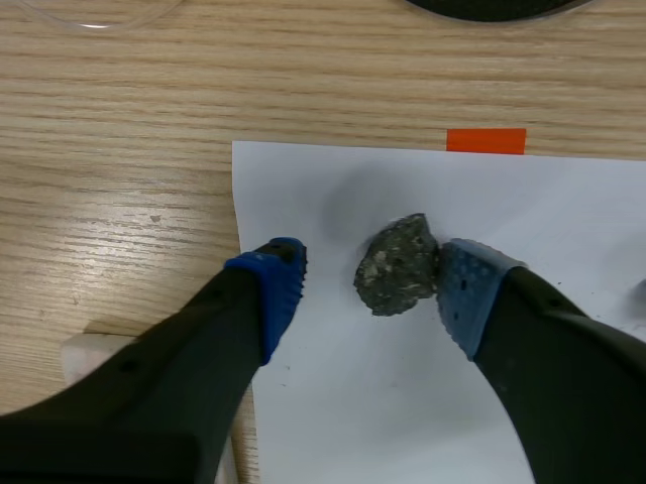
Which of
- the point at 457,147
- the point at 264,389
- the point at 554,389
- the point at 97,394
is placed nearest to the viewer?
the point at 97,394

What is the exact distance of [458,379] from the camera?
0.468 ft

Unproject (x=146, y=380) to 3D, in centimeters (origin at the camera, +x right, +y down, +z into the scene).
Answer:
(-3.1, 2.2, 6.7)

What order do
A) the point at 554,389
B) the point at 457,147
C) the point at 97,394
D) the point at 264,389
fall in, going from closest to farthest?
the point at 97,394, the point at 554,389, the point at 457,147, the point at 264,389

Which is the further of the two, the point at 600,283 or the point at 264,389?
the point at 264,389

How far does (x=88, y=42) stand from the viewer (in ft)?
0.36

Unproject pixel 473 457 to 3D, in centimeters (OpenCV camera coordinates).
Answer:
(6.0, 8.4, 15.9)

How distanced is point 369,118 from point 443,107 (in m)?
0.02

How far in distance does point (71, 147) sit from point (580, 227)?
0.16 metres

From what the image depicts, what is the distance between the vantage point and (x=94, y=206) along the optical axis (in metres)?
0.13

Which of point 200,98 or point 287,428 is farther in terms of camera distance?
point 287,428

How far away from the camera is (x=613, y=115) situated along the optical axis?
98 mm

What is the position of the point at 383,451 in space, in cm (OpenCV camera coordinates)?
(2.4, 8.5, 16.5)

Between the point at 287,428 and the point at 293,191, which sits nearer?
the point at 293,191

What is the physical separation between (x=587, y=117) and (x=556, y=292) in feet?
0.15

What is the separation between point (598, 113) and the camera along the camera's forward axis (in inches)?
3.89

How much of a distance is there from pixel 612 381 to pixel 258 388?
123mm

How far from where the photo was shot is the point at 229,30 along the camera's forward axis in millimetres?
103

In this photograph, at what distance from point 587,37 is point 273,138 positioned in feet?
0.27

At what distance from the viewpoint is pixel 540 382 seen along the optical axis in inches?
3.53

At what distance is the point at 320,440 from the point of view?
16.8 centimetres

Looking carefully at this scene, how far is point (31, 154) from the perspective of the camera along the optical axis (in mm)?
127

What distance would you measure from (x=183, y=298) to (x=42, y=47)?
87 millimetres
